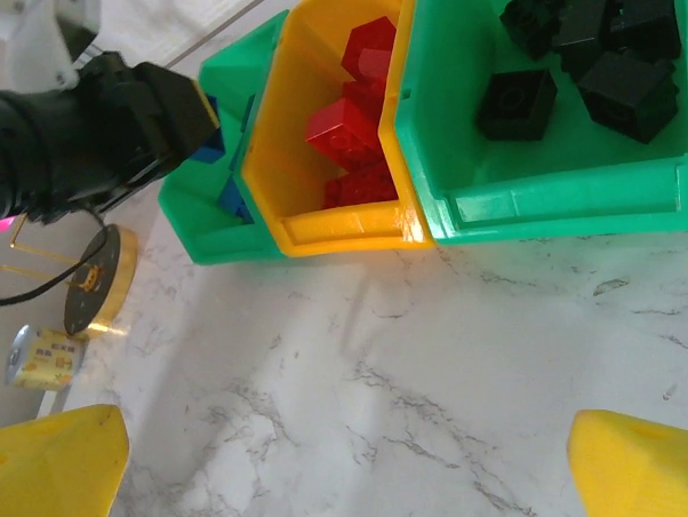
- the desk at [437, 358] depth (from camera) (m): 0.247
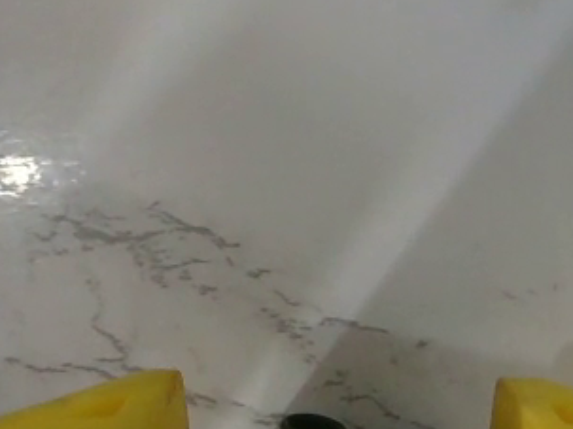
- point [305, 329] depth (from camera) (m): 0.113
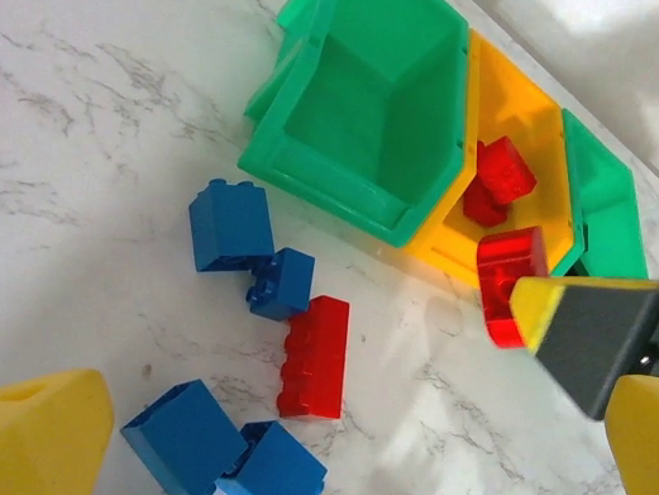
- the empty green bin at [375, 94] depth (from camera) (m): 0.399
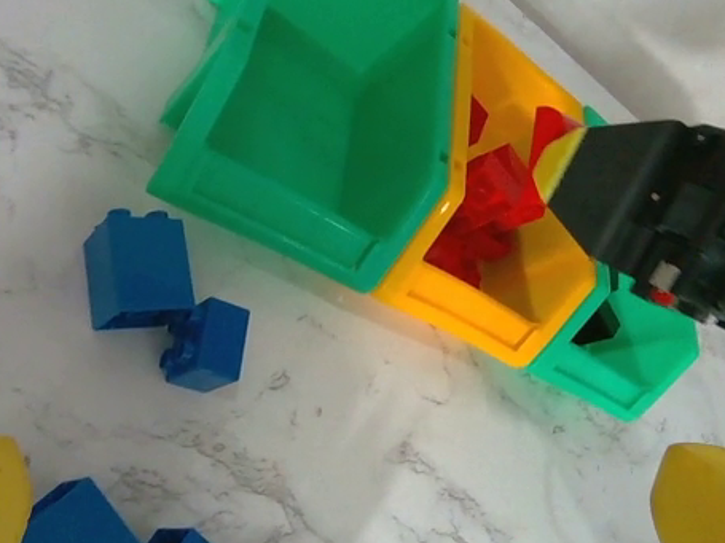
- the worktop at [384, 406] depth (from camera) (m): 0.338
